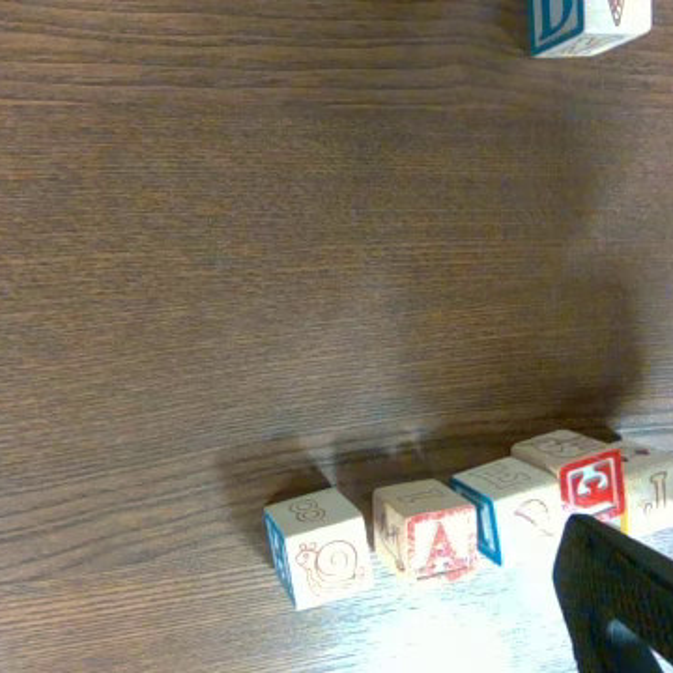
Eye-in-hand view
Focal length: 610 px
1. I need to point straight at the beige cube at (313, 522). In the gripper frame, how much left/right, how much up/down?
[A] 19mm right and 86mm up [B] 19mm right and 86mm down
B
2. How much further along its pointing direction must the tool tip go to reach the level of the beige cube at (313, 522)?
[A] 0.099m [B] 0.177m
A
